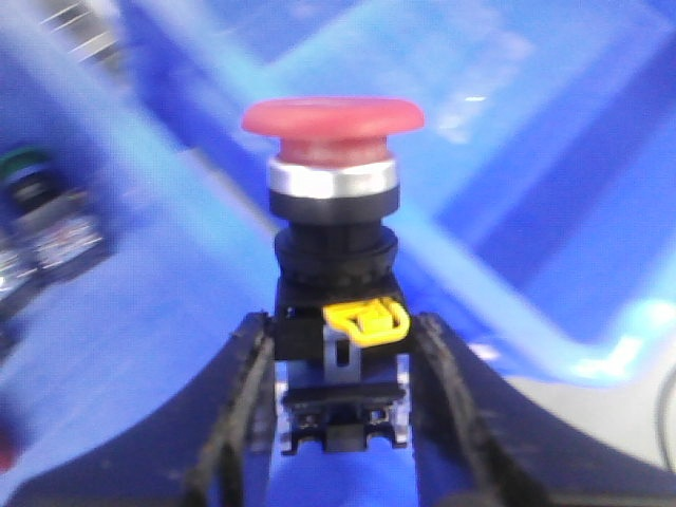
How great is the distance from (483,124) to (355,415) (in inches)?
13.54

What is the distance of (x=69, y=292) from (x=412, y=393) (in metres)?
0.281

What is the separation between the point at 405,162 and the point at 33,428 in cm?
28.6

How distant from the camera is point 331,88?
0.404 meters

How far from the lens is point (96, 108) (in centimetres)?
21.1

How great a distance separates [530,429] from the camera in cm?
7.0

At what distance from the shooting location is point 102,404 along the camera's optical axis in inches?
11.37

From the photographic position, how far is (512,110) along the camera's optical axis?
424mm

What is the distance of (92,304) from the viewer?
1.000ft

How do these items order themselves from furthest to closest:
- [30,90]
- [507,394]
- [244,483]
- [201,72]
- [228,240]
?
[30,90] > [201,72] > [228,240] > [507,394] > [244,483]

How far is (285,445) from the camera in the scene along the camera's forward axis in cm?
6.4

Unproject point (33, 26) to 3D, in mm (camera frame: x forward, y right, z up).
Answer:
(218, -127, 85)

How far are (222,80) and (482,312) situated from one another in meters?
0.134

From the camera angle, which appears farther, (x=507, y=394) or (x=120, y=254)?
(x=120, y=254)

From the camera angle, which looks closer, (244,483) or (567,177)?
(244,483)

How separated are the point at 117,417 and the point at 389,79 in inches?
11.93

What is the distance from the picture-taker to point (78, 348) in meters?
0.296

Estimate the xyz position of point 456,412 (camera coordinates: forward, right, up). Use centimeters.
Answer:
(7.4, 1.7, -2.5)

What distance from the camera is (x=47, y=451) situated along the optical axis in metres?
0.277

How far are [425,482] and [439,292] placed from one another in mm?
147

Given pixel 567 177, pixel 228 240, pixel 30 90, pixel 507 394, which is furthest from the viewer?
pixel 567 177

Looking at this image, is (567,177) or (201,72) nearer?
(201,72)

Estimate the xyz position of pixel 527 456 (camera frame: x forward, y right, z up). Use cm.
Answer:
(6.2, 2.2, -2.6)
